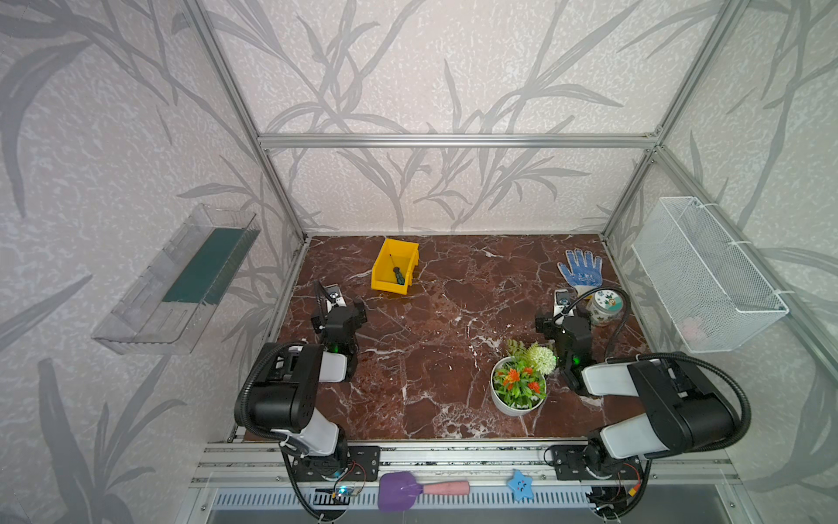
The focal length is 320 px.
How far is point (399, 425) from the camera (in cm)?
81.1
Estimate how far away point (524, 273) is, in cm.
112.3
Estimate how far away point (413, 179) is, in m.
1.099
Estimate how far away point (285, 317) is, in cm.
101.0
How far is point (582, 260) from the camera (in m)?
1.156
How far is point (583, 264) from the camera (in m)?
1.141
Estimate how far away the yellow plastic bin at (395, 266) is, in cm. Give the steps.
Edges: (390, 291), (400, 240)
Real span ≈ 18.4 cm
Apparent span = √((400 − 390)² + (291 − 240)²) = 52 px
Depth = focal length × real span ÷ apparent span = 320 × 18.4 ÷ 52 = 113.2 cm
